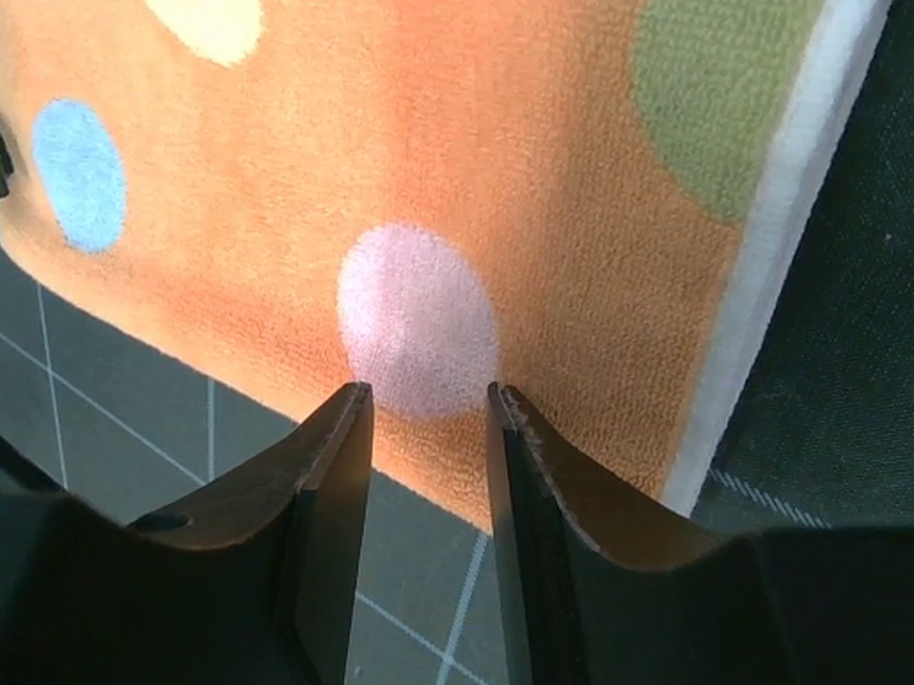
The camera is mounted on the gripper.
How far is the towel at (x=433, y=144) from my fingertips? My estimate: 5.3cm.
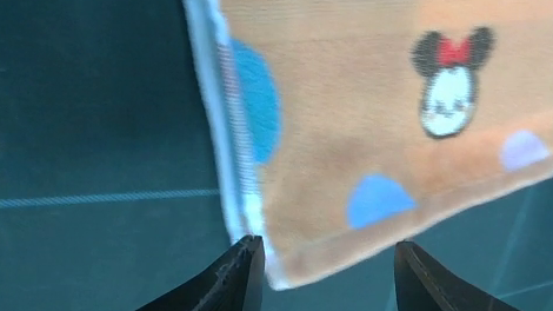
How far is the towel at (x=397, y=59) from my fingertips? My estimate: 10.3cm.
